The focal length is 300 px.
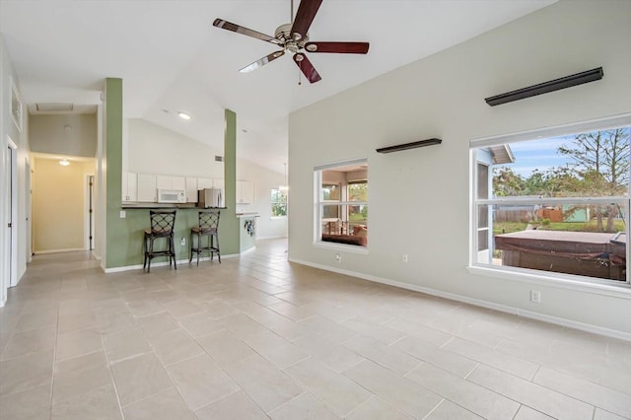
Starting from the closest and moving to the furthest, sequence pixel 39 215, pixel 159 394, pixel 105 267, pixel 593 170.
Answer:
pixel 159 394 < pixel 593 170 < pixel 105 267 < pixel 39 215

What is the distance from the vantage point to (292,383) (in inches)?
75.6

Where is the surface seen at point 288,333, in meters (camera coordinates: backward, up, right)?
(-2.66, -1.11, -0.24)

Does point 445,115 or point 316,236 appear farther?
point 316,236

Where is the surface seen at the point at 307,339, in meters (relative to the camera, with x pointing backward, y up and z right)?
(-2.54, -1.11, -0.07)

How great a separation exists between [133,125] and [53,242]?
3541 mm

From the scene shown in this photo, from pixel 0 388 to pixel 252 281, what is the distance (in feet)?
9.44

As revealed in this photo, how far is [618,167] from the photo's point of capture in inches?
105

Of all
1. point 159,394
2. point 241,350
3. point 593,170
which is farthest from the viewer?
point 593,170

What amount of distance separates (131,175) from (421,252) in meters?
7.55

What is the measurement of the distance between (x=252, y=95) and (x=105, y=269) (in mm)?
4116

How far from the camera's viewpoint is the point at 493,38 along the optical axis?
324cm

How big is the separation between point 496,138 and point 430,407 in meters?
2.80

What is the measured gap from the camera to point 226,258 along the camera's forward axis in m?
6.45

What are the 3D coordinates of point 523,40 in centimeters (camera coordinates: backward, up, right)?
(-303, 172, 211)

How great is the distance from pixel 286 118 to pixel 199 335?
4.80 metres

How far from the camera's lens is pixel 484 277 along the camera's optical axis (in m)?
3.34

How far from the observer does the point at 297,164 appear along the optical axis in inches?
234

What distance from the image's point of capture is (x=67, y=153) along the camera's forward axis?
671 cm

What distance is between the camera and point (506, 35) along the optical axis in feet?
10.3

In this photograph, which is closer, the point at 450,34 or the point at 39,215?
the point at 450,34

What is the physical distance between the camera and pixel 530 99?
9.76ft

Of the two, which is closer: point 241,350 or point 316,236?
point 241,350
